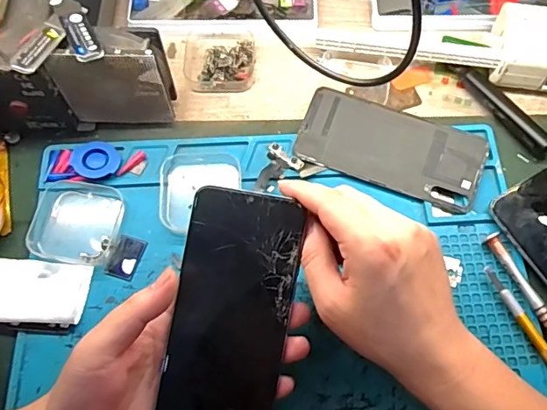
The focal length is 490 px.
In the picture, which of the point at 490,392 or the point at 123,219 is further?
the point at 123,219

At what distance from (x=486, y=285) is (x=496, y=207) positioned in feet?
0.207

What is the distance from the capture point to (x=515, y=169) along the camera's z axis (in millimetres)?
402

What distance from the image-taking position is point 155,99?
1.361 ft

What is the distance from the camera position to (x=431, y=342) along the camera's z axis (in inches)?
10.61

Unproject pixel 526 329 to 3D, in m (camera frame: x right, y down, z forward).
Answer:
(0.184, 0.091, 0.343)

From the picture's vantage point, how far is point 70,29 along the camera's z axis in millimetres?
358

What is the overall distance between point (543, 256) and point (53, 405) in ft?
1.121

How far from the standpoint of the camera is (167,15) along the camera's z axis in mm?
489

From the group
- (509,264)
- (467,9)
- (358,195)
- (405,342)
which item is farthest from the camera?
(467,9)

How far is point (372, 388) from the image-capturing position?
0.338m

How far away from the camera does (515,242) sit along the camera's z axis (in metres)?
0.370

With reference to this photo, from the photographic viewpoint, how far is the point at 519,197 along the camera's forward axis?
379 mm

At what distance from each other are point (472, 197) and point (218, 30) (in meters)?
0.276

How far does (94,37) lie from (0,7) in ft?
0.237

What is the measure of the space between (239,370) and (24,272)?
7.31 inches

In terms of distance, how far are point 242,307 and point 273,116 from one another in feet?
0.644

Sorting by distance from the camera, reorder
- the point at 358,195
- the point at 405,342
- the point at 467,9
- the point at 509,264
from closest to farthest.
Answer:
the point at 405,342, the point at 358,195, the point at 509,264, the point at 467,9

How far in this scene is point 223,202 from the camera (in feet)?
1.024

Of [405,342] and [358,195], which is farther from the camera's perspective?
[358,195]

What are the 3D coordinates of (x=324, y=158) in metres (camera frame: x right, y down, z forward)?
(0.043, -0.039, 0.408)

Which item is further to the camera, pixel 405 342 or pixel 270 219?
pixel 270 219

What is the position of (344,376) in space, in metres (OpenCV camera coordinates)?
(0.051, 0.121, 0.341)
